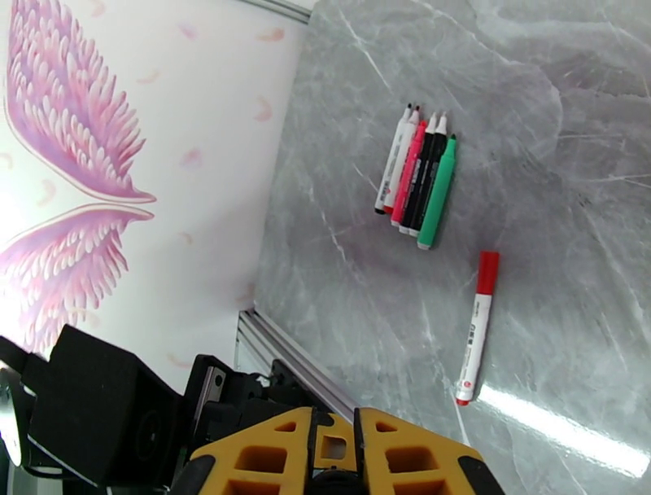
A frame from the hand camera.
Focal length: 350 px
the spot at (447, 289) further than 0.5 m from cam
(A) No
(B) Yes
(A) No

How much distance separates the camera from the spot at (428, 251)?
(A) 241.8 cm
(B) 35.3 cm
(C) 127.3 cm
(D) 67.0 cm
(B) 35.3 cm

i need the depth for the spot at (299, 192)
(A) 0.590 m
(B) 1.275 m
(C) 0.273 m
(A) 0.590 m

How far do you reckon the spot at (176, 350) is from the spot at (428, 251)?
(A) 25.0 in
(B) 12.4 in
(A) 25.0 in

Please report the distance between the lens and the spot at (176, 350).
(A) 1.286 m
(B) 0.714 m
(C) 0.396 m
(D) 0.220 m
(B) 0.714 m

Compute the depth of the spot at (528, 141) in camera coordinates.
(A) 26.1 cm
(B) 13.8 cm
(A) 26.1 cm

